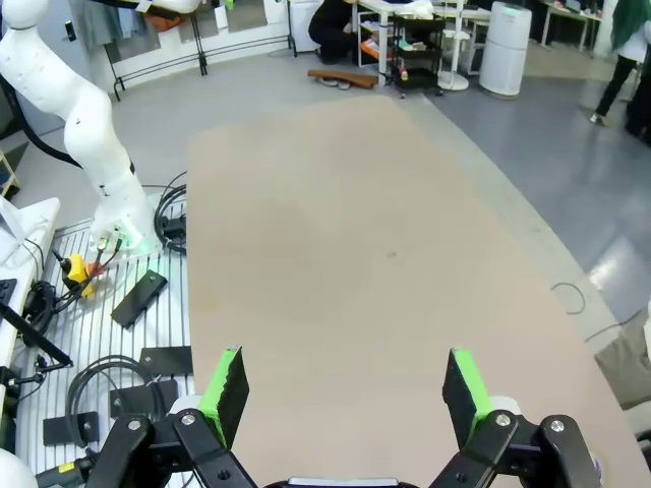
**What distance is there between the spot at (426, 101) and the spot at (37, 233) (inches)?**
Approximately 113.1 inches.

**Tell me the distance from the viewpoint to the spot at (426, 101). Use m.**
The depth is 2.825 meters.

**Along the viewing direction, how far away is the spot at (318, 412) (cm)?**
45.7 centimeters.

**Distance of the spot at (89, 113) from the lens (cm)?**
I'd estimate 58.7 centimeters.

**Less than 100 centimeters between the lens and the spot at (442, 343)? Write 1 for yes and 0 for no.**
1

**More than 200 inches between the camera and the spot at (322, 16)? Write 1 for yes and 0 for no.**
0

